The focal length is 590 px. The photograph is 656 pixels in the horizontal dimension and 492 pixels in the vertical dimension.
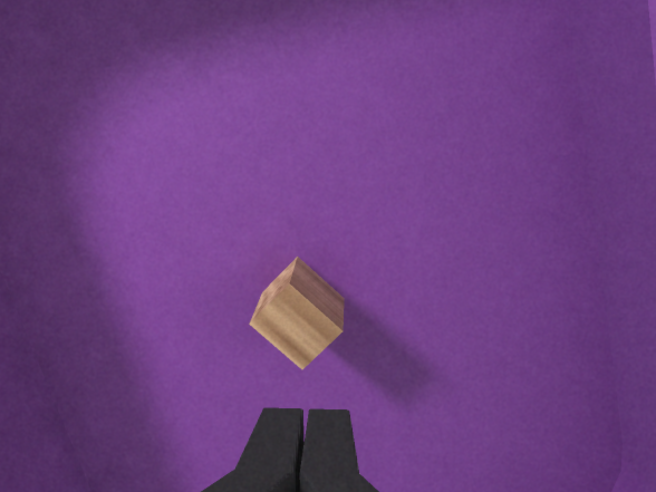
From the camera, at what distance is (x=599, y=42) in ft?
0.546

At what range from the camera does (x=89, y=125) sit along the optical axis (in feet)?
0.652

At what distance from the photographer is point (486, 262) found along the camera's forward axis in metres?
0.207

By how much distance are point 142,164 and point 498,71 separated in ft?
0.401

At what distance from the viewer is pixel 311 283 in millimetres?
197

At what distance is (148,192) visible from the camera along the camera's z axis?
205 mm

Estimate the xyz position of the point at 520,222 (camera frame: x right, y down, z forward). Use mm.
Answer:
(66, -8, 202)

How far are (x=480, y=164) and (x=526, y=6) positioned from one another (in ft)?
0.165

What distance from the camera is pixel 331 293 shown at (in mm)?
206

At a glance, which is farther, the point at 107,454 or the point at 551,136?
the point at 107,454

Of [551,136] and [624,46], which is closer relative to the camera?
[624,46]

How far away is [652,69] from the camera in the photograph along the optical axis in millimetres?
141

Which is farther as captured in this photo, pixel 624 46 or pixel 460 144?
pixel 460 144

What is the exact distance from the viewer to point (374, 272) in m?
0.209

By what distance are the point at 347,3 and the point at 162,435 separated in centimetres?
17.3

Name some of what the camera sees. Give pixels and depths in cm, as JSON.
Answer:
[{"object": "block", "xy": [299, 314], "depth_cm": 18.4}, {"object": "bin", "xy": [356, 165], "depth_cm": 19.9}]

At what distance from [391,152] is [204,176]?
6.4cm

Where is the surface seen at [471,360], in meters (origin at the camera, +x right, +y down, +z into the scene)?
(0.053, 0.042, 0.218)
